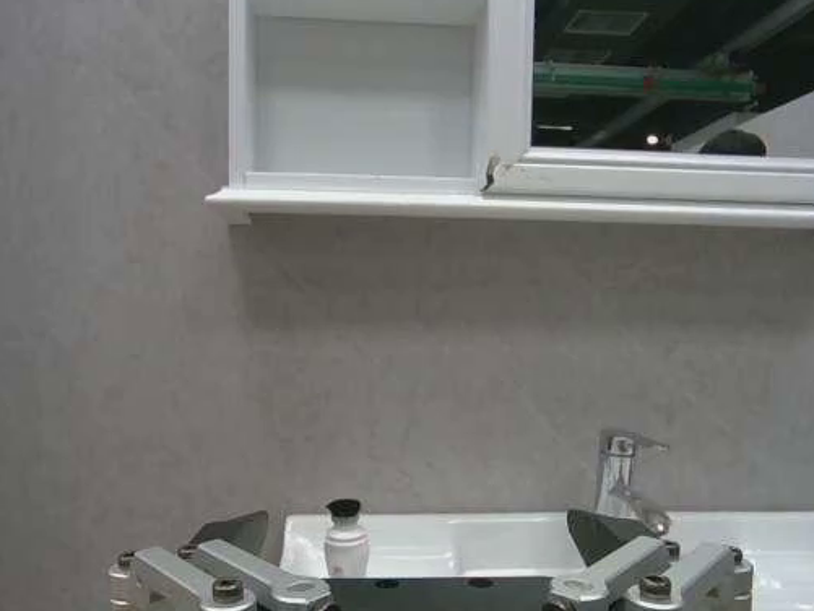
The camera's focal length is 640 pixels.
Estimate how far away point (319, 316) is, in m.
0.789
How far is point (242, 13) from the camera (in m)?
0.667
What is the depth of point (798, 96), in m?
0.733
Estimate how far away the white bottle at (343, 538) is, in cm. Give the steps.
Real size ≈ 3.8 cm
Endpoints: (325, 538), (368, 538)
Apparent size = 368 − 325 = 43 px
Depth = focal length × real size / apparent size = 640 × 3.8 / 43 = 56.6 cm
